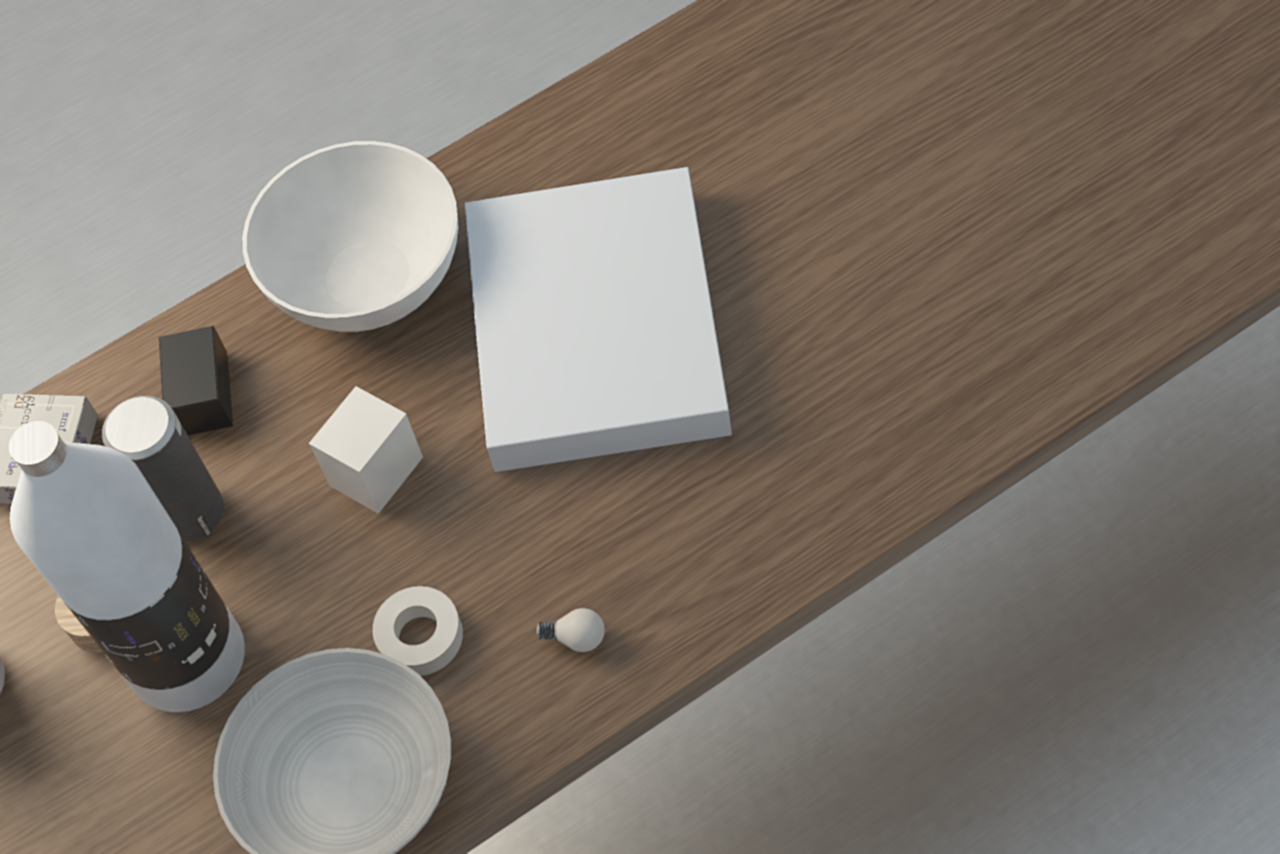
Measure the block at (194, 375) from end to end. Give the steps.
Real span ~ 8.0 cm
Endpoints: (191, 330), (199, 432)
Span in the image = sqrt((199 - 191)**2 + (432 - 330)**2) = 102 px
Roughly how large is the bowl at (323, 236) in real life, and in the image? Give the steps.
Real span ~ 16.8 cm
Endpoints: (243, 236), (456, 236)
Span in the image = 456 - 243 = 213 px
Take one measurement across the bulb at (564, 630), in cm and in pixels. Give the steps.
Real span ~ 4.8 cm
Endpoints: (537, 630), (603, 630)
Span in the image = 603 - 537 = 66 px
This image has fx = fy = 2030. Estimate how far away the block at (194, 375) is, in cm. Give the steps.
Distance = focal length * real span / span in the image = 2030 * 8.0 / 102 = 159.2 cm
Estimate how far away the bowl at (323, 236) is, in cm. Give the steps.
Distance = focal length * real span / span in the image = 2030 * 16.8 / 213 = 160.1 cm
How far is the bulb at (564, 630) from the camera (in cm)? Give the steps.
Distance = focal length * real span / span in the image = 2030 * 4.8 / 66 = 147.6 cm
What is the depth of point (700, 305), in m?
1.56
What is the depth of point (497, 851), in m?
2.07
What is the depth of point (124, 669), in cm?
141.3
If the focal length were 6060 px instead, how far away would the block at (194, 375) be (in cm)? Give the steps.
Distance = focal length * real span / span in the image = 6060 * 8.0 / 102 = 475.3 cm
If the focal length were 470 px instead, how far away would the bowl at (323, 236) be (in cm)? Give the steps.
Distance = focal length * real span / span in the image = 470 * 16.8 / 213 = 37.1 cm
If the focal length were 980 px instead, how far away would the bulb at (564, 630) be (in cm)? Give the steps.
Distance = focal length * real span / span in the image = 980 * 4.8 / 66 = 71.3 cm
